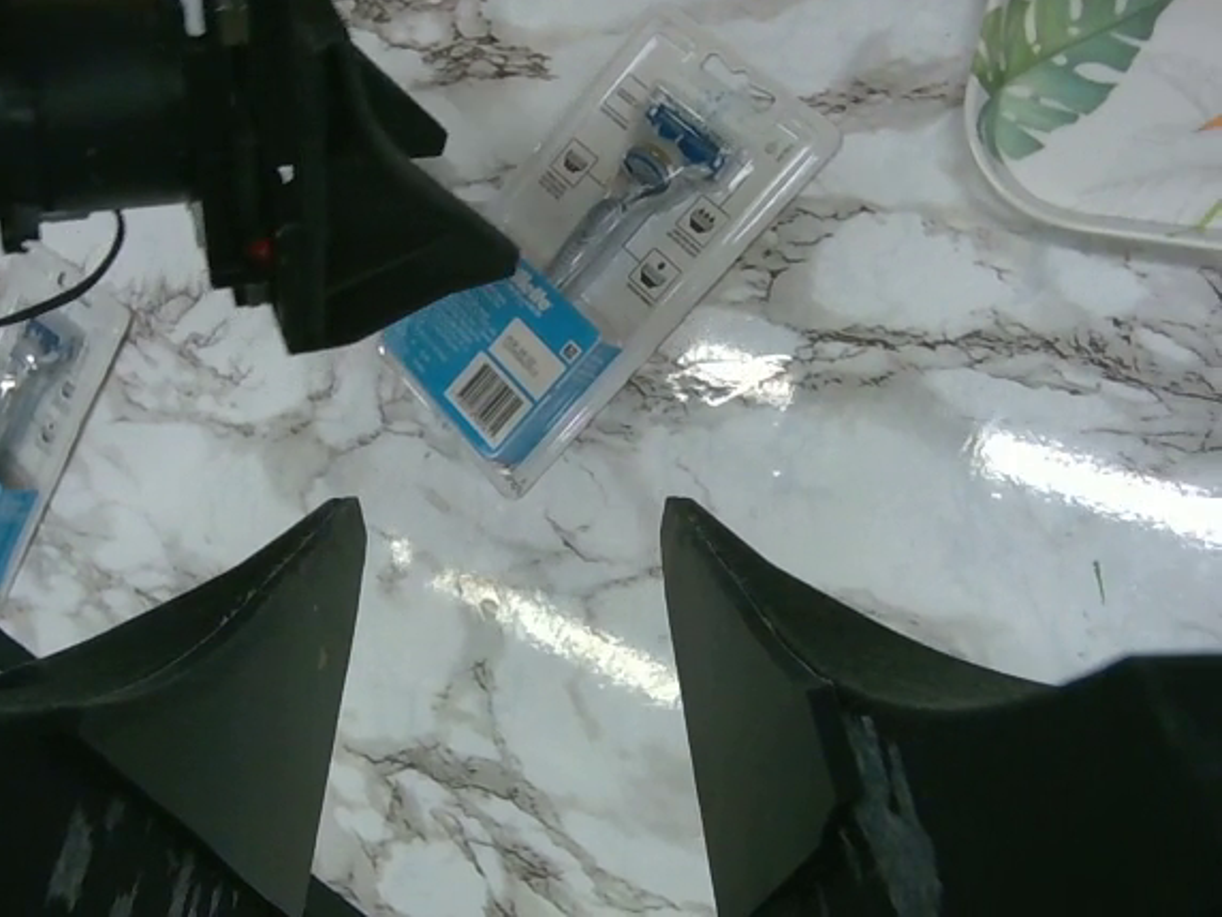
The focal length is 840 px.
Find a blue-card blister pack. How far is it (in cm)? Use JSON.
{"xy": [682, 152], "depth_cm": 33.5}
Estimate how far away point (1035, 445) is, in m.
0.283
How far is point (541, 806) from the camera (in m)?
0.341
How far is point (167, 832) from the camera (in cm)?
7.2
